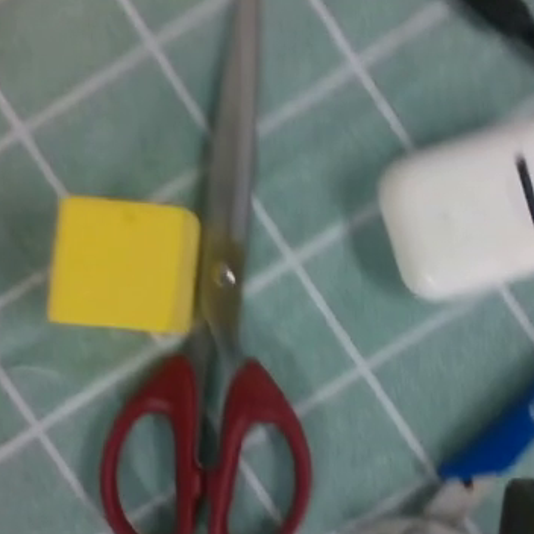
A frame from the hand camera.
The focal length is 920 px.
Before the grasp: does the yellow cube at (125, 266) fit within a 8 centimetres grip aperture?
Yep
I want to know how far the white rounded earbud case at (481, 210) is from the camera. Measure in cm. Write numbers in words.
Twenty-five centimetres
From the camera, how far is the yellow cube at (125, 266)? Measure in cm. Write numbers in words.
Twenty-five centimetres
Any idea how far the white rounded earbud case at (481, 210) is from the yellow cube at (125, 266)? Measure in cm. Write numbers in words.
Ten centimetres
